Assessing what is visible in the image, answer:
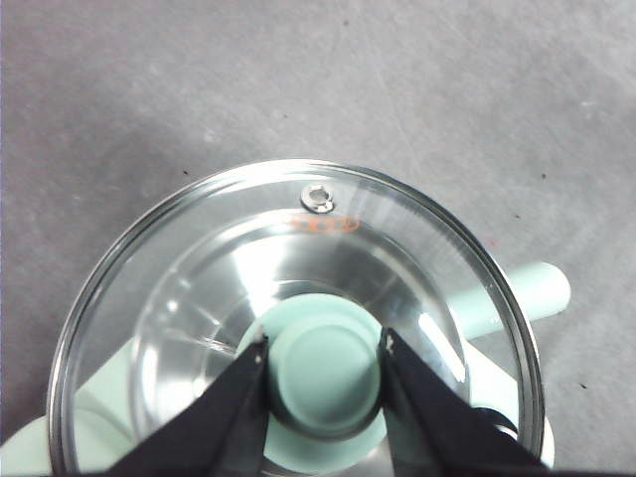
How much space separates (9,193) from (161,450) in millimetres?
371

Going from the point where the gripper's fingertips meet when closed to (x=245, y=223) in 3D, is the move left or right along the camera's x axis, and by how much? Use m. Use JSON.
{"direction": "left", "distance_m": 0.030}

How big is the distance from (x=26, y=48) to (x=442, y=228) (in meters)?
0.425

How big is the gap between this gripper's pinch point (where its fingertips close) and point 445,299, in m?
0.056

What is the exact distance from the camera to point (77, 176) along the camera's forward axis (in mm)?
370

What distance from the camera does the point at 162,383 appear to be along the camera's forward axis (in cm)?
16.3

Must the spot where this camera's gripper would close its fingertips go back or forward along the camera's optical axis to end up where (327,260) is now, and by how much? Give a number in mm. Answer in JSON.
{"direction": "forward", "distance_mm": 49}

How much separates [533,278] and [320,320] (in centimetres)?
19.4

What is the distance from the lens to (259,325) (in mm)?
120

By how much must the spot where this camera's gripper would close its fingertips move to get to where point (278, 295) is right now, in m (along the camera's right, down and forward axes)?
(-0.018, -0.009, 0.038)

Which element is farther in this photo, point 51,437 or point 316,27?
point 316,27

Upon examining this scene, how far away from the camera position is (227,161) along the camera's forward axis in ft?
1.280

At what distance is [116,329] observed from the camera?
0.148m

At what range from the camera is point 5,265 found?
0.341m

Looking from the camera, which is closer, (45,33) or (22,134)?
(22,134)

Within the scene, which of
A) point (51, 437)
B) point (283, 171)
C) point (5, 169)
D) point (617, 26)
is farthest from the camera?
point (617, 26)

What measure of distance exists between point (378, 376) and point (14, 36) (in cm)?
47.2

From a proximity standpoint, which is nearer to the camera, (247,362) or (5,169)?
(247,362)

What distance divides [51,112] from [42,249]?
0.123m

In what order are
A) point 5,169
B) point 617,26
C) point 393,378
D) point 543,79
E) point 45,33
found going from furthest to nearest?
point 617,26
point 543,79
point 45,33
point 5,169
point 393,378

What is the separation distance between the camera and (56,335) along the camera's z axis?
329mm

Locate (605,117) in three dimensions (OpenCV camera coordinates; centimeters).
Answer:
(28.0, -12.2, 45.4)

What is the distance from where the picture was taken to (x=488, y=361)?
1.008ft

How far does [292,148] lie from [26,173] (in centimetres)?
21.7

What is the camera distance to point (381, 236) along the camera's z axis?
17.2cm

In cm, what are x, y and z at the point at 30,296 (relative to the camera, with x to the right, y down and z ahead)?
(-21.9, 4.3, 33.6)

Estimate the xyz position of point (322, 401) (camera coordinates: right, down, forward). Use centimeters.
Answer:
(-0.1, 3.7, 10.3)
